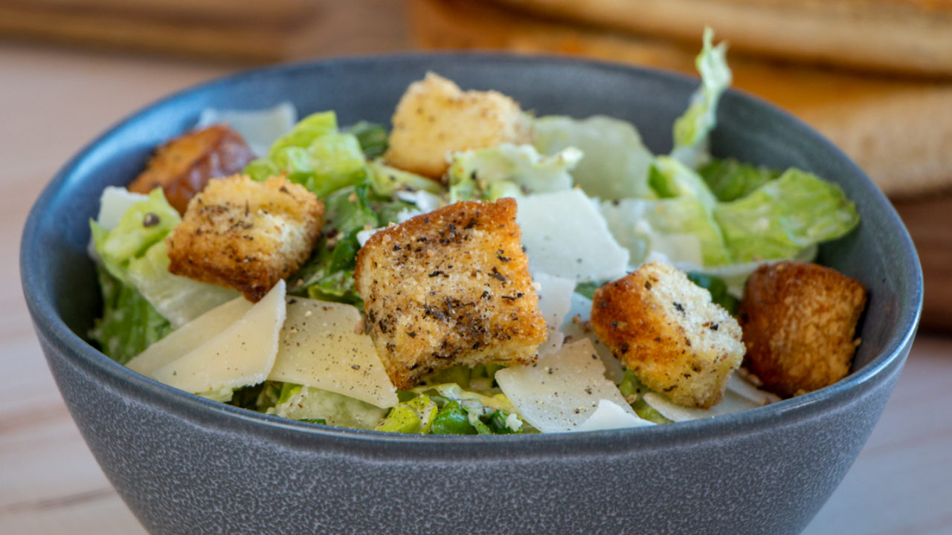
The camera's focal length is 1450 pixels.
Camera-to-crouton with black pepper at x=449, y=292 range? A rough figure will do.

29 centimetres from the camera.

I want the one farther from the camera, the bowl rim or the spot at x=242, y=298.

Farther: the spot at x=242, y=298

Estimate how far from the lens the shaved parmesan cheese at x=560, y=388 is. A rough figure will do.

The camera is 29 centimetres from the shaved parmesan cheese at x=560, y=388.

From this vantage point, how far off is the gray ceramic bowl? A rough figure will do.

Approximately 24 centimetres.

